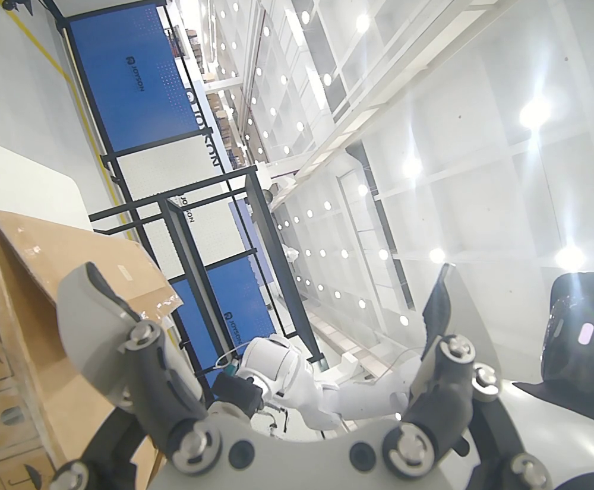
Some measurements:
[request] Estimate the distance from the camera to the surface at (452, 194).
[a] 3.1 metres
[b] 4.6 metres
[c] 2.1 metres
[reply] [b]
[request] How far does the camera sit from the surface at (564, 230)?
[a] 5.6 metres
[b] 8.2 metres
[c] 3.8 metres
[reply] [c]
[request] Please report how much more distance separates the camera from the surface at (580, 182) than from the surface at (458, 294).
[a] 5.6 metres
[b] 3.5 metres
[reply] [b]
[request] Tell me the depth offset from the surface at (231, 297) to the surface at (379, 63).
[a] 2.6 metres
[b] 0.7 metres
[c] 1.7 metres
[d] 1.1 metres
[reply] [d]
[request] Say whether the surface at (337, 302) is located less than 3 metres from the camera that shot this.
[a] Yes
[b] No
[reply] [b]
[request] The surface at (379, 63) from the surface at (452, 194), distance?
[a] 2.4 metres
[b] 1.2 metres
[reply] [a]
[request] Distance between the surface at (564, 230) and the surface at (231, 297) please
[a] 4.7 metres
[b] 2.8 metres
[reply] [a]
